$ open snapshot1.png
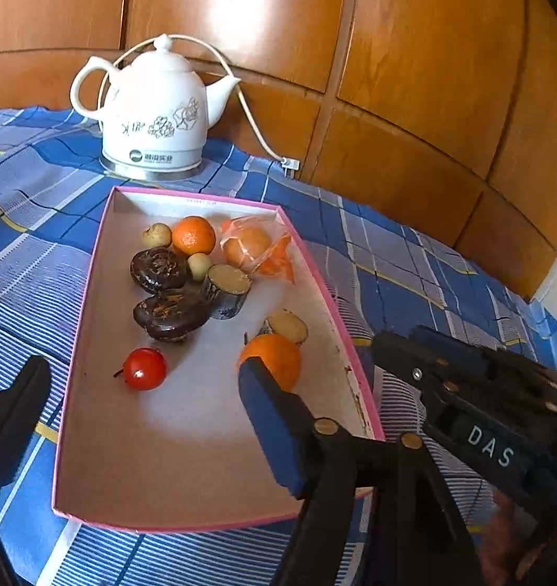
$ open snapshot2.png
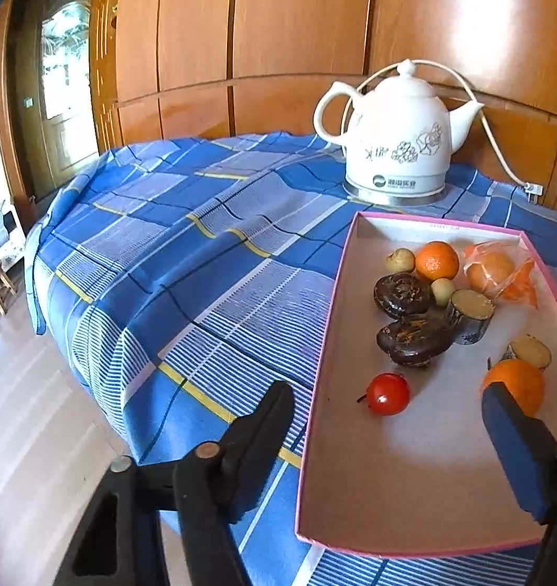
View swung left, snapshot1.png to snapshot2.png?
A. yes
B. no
A
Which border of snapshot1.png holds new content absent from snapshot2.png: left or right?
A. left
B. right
B
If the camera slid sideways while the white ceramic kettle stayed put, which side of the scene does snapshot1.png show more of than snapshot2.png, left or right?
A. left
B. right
B
